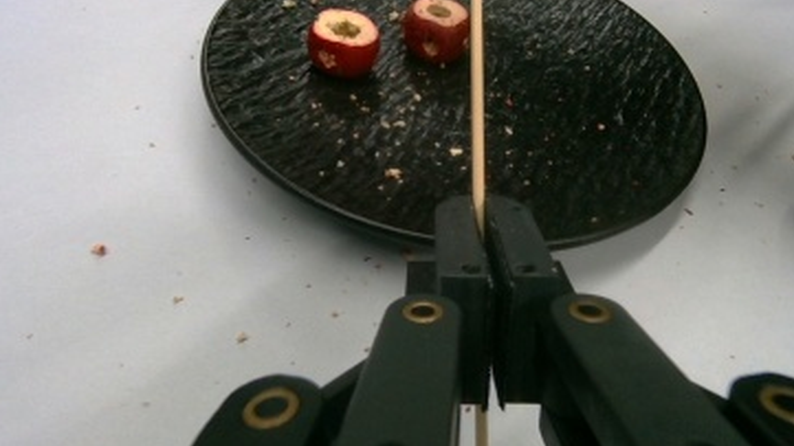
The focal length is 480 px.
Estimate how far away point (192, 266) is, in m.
0.15
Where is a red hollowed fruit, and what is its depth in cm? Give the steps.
Position in the image: (342, 38)
Edge pixels: (309, 43), (379, 43)
Size in the image = 379 - 309 = 70 px
Real size ~ 2.8 cm
Depth = focal length * real size / size in the image = 480 * 2.8 / 70 = 19.2 cm
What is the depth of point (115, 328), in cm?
13.5
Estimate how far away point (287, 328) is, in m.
0.14
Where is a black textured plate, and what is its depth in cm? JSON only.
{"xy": [594, 106], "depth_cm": 20.9}
